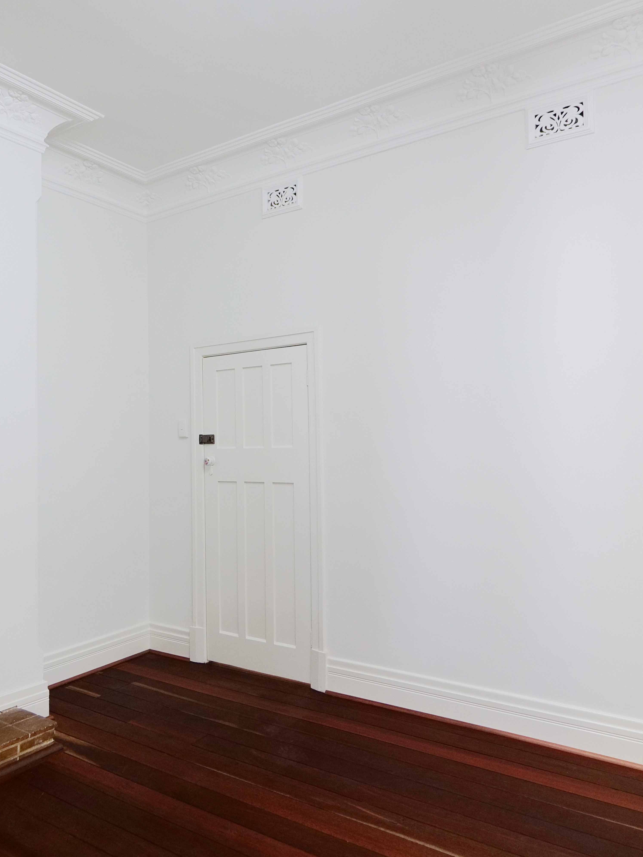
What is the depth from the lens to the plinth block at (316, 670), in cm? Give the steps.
Opposite edges: (318, 650), (318, 691)
Actual size across the view ≈ 24.1 cm
Apparent size = 691 - 650 = 41 px
Focal length ≈ 610 px
Distance from the camera = focal length * actual size / apparent size = 610 * 24.1 / 41 = 358.6 cm
